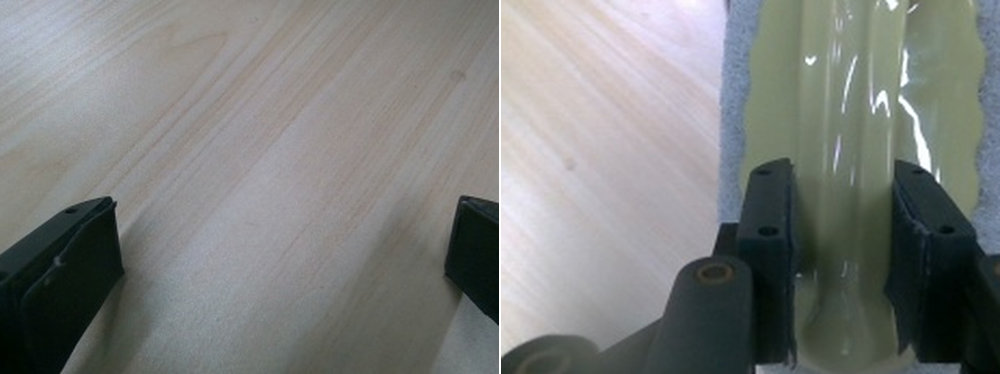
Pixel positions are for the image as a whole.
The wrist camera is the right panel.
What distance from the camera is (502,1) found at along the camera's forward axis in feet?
0.83

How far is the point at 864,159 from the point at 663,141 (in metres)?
0.17

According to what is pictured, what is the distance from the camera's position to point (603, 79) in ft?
0.80

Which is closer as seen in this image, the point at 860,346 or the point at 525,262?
the point at 860,346

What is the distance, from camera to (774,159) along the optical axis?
10.9 centimetres

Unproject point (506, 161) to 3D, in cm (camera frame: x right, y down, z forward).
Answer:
(-12.7, -1.4, 25.7)

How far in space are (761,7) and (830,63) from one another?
0.110ft

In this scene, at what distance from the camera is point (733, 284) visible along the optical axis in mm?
69

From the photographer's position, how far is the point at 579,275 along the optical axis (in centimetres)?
25.3

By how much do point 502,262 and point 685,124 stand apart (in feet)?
0.40

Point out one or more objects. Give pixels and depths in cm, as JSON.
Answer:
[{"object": "yellow-green scrubber", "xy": [866, 93], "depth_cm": 8.9}]

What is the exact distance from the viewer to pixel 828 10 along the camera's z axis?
90 millimetres

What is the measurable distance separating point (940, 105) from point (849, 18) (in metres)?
0.03

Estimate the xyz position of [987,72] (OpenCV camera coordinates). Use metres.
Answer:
(0.059, -0.028, 0.110)

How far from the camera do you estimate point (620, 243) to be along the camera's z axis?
0.25m

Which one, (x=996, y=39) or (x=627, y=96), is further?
(x=627, y=96)

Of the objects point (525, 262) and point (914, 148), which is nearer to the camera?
point (914, 148)

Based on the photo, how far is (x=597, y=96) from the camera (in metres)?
0.25
